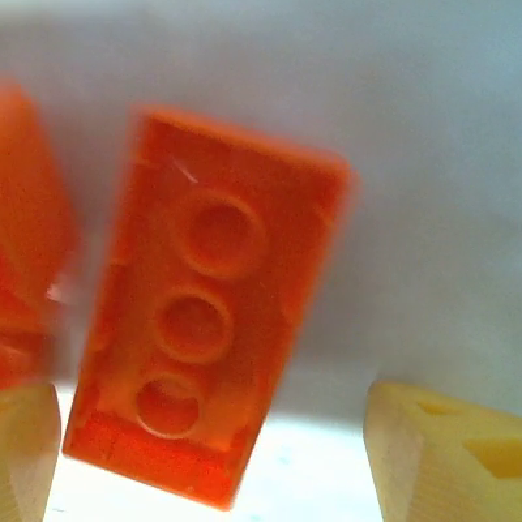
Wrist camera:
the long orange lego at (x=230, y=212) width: 3.1 centimetres
